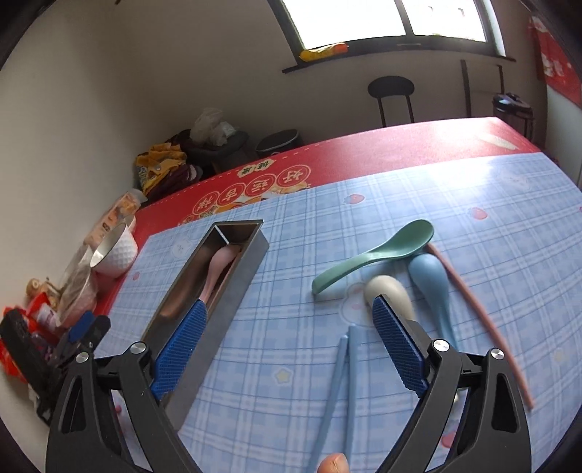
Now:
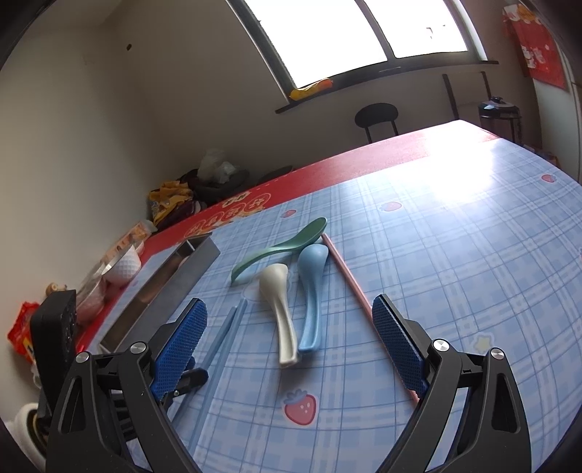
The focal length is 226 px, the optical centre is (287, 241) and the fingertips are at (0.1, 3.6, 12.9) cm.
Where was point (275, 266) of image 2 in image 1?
[384, 279]
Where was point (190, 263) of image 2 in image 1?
[242, 266]
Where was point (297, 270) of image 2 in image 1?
[411, 285]
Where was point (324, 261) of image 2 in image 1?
[445, 278]
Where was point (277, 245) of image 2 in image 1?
[373, 250]
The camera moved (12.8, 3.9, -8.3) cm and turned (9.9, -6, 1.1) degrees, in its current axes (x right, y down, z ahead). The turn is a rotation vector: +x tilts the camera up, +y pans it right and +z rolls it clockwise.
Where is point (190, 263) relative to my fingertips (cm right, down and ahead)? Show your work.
Same point in image 1: (242, 266)
Lens distortion: too large to triangulate
Estimated depth ≈ 33.2 cm
Right of the camera ≈ -15.3 cm
Down from the camera ≈ 3.4 cm
From the fingertips = (right, down, depth) - fingertips = (-15.3, 3.4, 33.2) - (0.1, 3.6, 12.9) = (-15.4, -0.2, 20.3) cm
Between the fingers? no
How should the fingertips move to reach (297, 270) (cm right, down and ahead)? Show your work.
Same point in image 1: (411, 285)
Lens distortion: too large to triangulate
Estimated depth ≈ 23.9 cm
Right of the camera = (x - centre x) * depth / focal length = (297 - 287) * 23.9 / 226 = 1.1 cm
Down from the camera = (y - centre y) * depth / focal length = (270 - 241) * 23.9 / 226 = 3.1 cm
From the fingertips = (right, down, depth) - fingertips = (1.1, 3.1, 23.9) - (0.1, 3.6, 12.9) = (1.0, -0.5, 11.0) cm
Between the fingers? no
